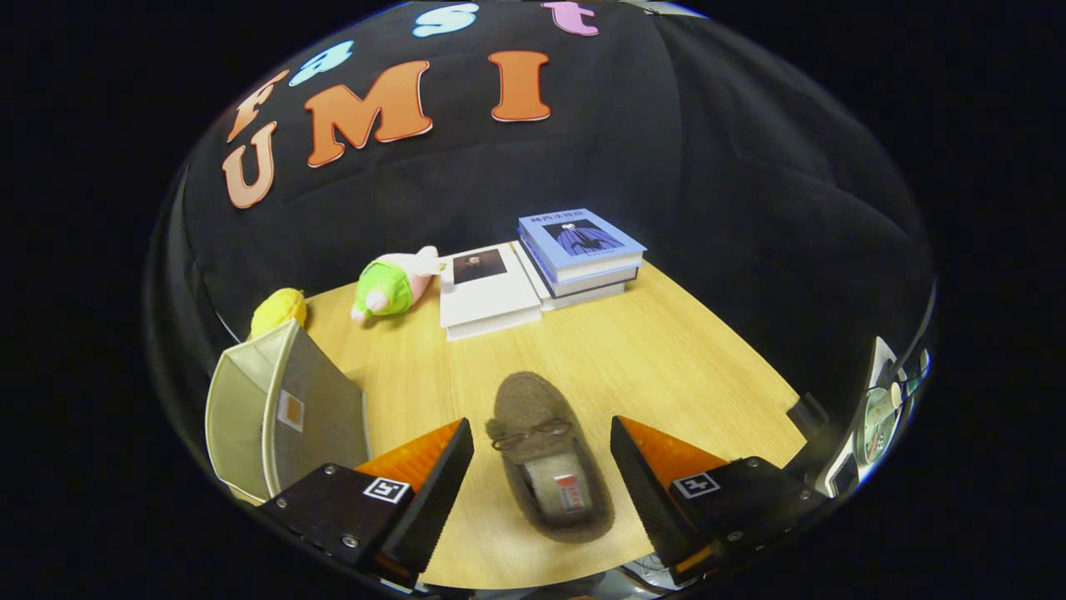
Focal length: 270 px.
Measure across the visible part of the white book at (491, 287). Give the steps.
Actual size ≈ 16.4 cm
Edge pixels: (441, 300), (528, 279)
Size in pixels = √((528 − 441)² + (300 − 279)²) = 89 px
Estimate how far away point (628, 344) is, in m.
0.401
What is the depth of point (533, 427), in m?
0.224
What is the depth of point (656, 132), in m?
0.633
